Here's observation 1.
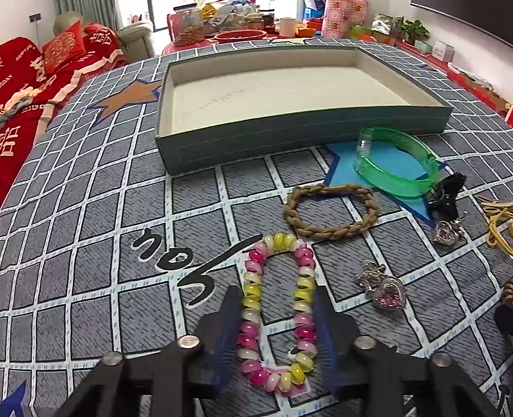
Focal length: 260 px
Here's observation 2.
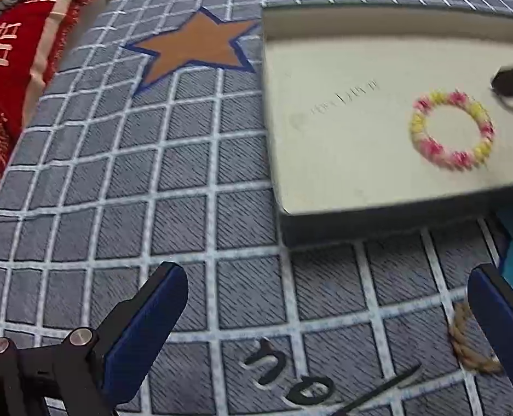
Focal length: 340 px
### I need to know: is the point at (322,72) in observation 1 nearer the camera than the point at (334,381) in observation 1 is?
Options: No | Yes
No

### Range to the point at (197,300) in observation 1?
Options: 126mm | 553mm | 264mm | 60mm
126mm

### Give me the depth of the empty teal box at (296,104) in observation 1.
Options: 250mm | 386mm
250mm

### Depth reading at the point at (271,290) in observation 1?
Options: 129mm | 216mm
129mm

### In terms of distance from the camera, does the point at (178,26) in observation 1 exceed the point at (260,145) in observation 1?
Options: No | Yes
Yes

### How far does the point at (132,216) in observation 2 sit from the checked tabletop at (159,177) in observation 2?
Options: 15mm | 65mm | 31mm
31mm

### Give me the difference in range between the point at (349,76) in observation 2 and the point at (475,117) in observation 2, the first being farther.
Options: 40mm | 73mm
40mm

